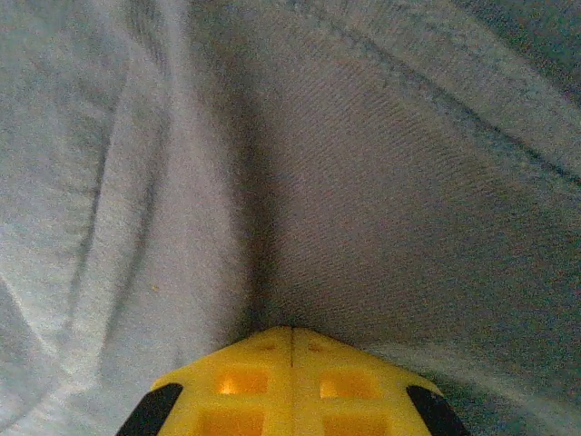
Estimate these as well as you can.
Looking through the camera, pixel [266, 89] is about 72 mm away.
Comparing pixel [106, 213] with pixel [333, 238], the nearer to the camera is pixel [333, 238].
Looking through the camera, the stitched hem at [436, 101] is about 61 mm away.
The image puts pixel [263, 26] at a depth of 67 mm.
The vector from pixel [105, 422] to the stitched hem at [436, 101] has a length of 181 mm.
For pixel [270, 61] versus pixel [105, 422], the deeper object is pixel [105, 422].
